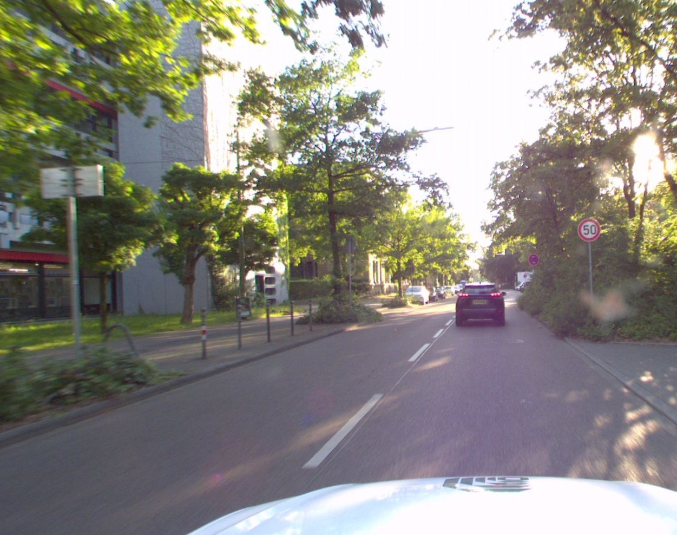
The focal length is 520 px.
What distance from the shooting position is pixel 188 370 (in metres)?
10.5

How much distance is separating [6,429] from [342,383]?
387 cm

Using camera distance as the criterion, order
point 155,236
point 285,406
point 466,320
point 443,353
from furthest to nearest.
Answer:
point 155,236 > point 466,320 > point 443,353 > point 285,406

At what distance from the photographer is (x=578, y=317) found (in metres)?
13.0

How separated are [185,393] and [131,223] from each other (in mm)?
12839

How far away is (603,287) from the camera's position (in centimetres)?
1526

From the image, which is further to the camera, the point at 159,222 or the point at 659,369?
the point at 159,222

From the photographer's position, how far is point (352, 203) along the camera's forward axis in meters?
24.9

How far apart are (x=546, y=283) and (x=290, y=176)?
45.8 ft

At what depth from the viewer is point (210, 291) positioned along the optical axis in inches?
1255

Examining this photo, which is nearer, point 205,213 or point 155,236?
point 155,236

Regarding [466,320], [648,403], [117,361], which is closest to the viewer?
[648,403]

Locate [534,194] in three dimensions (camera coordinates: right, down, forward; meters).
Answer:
(11.07, -4.16, 28.06)

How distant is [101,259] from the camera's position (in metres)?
20.1

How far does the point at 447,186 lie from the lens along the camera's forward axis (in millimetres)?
21991

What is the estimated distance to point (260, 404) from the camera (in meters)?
7.36

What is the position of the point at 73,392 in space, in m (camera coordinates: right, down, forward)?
(-3.35, 1.65, 8.18)

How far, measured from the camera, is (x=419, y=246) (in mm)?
37813

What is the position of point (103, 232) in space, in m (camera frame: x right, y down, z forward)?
(-7.00, -1.08, 19.26)

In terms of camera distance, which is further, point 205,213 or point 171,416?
point 205,213

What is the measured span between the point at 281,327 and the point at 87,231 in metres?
6.62

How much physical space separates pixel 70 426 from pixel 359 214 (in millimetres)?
19026

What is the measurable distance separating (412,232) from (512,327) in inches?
855
